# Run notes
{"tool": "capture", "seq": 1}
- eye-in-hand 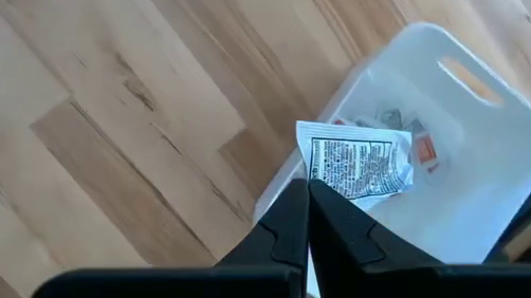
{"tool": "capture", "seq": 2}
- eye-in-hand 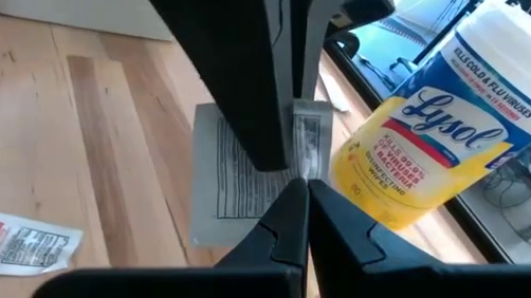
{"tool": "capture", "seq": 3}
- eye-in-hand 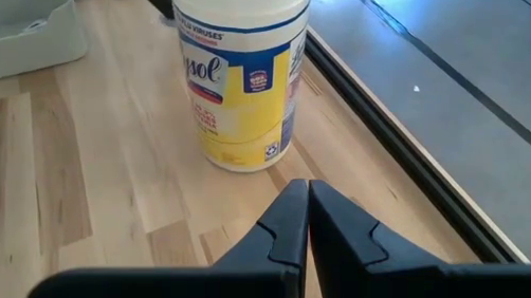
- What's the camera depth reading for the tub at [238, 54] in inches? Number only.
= 10
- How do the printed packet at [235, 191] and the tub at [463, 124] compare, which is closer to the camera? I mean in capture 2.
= printed packet
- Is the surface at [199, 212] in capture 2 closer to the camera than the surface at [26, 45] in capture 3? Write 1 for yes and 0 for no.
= 1
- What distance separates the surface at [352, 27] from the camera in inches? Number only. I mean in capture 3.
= 84
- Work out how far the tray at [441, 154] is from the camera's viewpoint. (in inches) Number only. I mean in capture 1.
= 11
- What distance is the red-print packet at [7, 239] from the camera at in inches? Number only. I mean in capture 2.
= 7
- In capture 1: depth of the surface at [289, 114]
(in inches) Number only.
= 11
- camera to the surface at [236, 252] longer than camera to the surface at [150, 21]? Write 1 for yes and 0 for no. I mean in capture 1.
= 0
